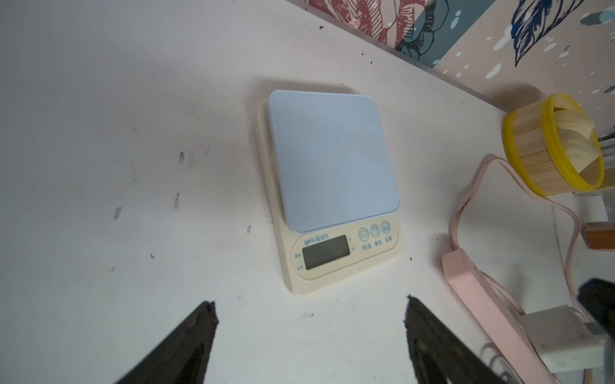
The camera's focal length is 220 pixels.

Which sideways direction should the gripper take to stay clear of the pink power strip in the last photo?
Left.

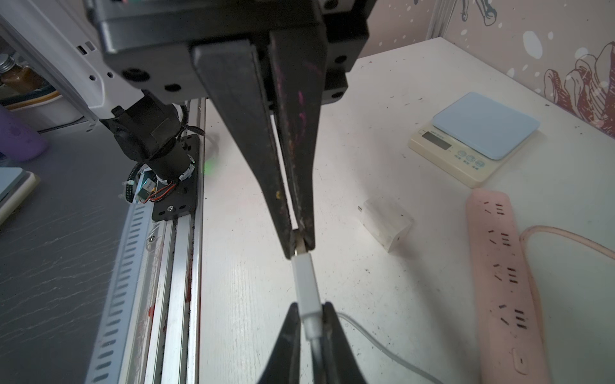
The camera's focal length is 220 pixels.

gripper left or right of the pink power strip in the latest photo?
Left.

